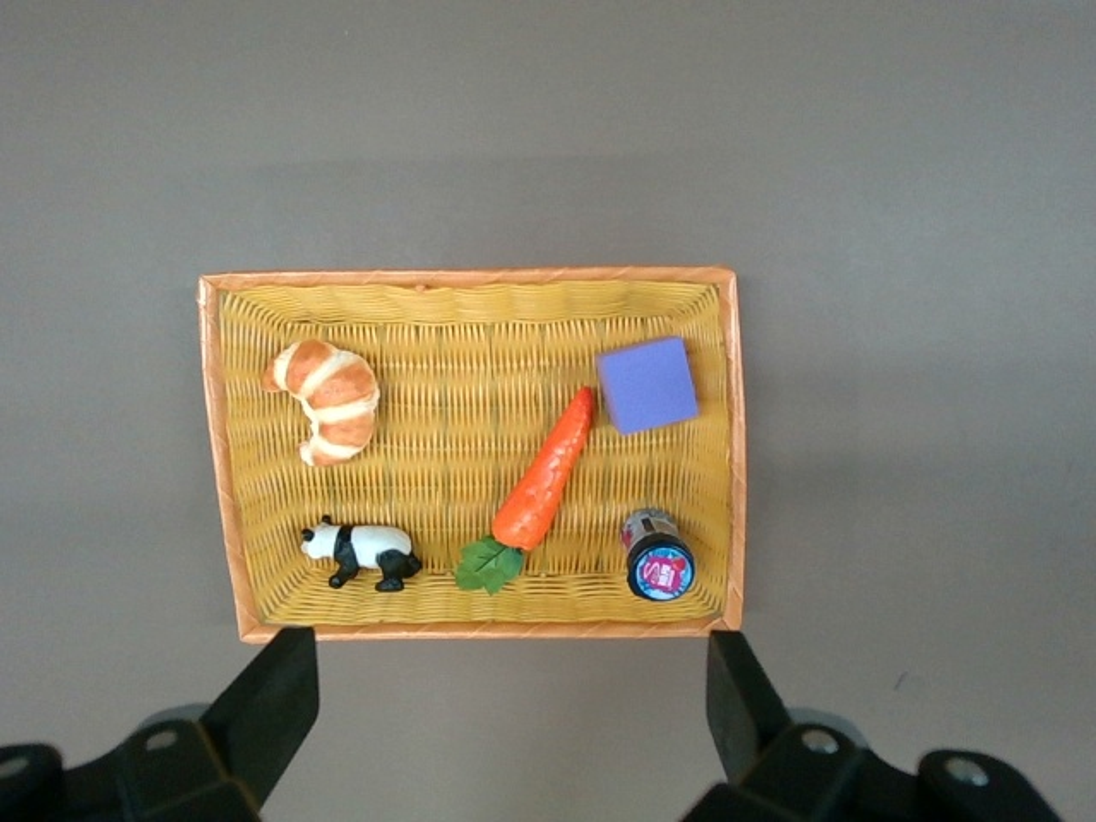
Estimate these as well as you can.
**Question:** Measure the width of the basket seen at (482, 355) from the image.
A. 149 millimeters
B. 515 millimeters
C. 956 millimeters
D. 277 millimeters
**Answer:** D

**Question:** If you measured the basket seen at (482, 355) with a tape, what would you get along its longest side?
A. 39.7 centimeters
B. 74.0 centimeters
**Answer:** A

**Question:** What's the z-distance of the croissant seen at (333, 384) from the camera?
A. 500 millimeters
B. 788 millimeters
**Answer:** A

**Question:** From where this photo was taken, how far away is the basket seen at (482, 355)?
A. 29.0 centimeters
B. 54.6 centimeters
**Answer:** B

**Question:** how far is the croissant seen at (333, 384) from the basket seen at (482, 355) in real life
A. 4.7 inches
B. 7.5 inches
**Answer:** A

